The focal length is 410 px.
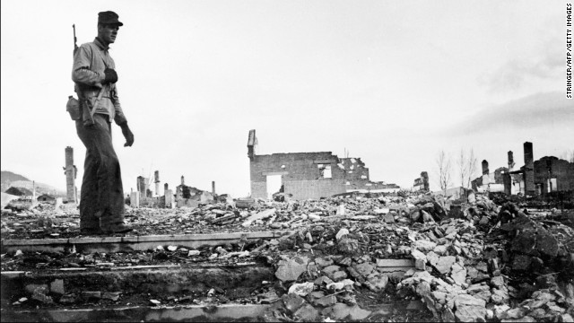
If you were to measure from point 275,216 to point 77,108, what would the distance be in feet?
11.3

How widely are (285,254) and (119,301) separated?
1474 millimetres

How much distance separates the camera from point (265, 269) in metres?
3.61

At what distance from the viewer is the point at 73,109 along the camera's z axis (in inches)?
181

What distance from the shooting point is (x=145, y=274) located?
11.4 ft

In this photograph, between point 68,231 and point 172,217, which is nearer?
point 68,231

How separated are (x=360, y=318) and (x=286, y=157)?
92.9ft

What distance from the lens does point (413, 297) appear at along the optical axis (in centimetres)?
339

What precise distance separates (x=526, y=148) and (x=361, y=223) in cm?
2151

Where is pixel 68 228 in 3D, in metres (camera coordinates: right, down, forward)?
(-2.91, 0.89, 5.47)

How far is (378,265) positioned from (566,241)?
6.92 ft

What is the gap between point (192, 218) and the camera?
709 cm

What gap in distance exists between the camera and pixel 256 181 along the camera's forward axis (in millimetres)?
31281

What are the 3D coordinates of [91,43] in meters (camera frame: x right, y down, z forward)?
(-2.29, -1.38, 4.81)

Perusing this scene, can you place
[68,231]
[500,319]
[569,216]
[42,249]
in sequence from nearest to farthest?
[500,319] → [42,249] → [68,231] → [569,216]

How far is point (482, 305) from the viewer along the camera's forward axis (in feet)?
11.0

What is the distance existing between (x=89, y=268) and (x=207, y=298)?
115 centimetres

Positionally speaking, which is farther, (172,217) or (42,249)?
(172,217)

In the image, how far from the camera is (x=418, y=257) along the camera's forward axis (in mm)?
3848

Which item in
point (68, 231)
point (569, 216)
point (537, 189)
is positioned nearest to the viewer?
point (68, 231)

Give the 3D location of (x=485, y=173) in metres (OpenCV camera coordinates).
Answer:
(14.37, 0.88, 29.72)

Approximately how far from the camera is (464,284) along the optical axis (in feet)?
12.2

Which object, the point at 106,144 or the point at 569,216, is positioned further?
the point at 569,216
